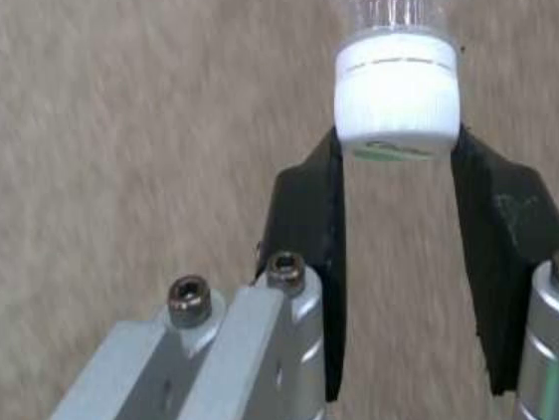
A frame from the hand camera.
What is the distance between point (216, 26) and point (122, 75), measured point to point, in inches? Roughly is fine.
2 in
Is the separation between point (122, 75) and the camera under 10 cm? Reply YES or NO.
NO
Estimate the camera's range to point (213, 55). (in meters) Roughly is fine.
0.26 m
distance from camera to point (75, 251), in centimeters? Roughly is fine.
26 cm
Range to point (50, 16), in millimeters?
307 mm
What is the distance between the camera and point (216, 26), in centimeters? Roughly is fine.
26 cm
